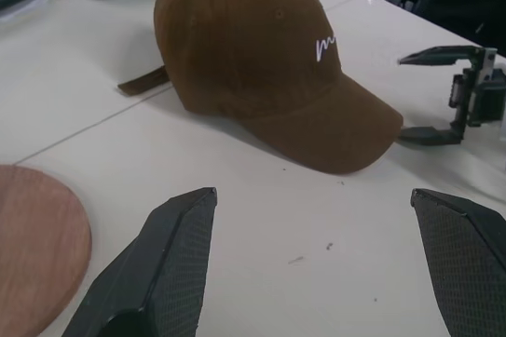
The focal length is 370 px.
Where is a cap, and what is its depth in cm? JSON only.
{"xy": [263, 60], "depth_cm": 31.8}
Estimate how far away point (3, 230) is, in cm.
22.6
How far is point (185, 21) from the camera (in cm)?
31.2
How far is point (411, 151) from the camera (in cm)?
38.1
